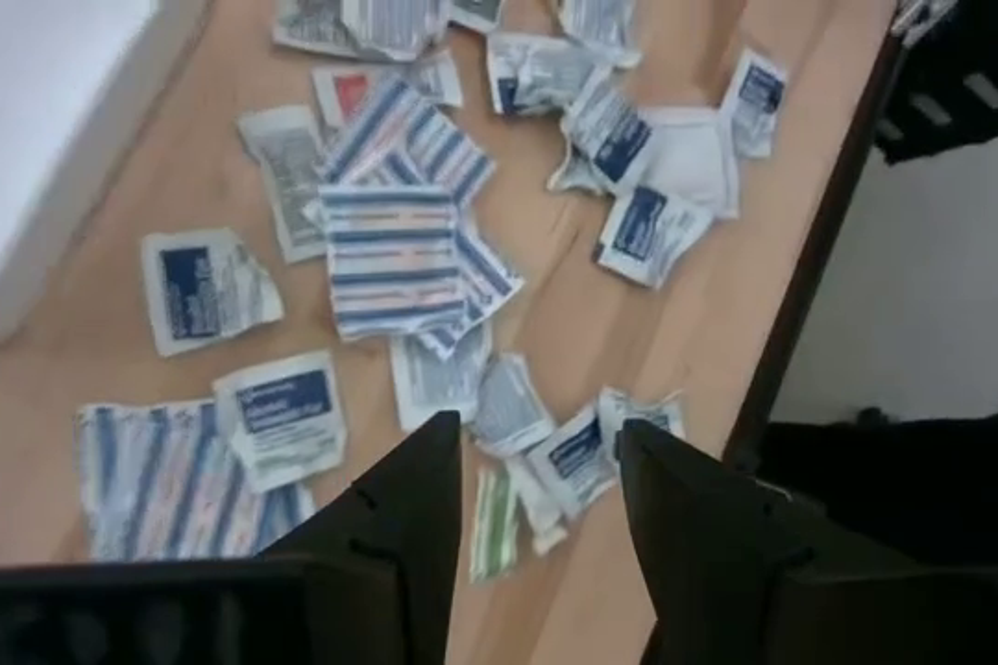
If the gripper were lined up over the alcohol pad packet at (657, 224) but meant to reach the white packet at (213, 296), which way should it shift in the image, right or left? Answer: left
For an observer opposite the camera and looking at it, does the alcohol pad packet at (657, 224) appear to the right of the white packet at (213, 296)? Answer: no
